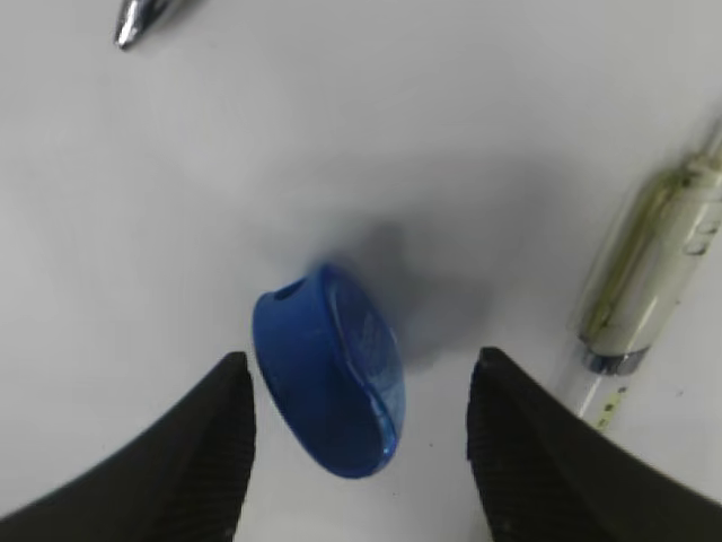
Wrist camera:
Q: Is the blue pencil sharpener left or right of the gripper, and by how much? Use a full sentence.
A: The lateral shift required before the jaws line up with the blue pencil sharpener is 0.006 meters to the left.
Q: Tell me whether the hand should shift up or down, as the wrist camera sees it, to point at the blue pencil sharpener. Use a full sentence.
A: In image space, the end effector points at the blue pencil sharpener after moving up.
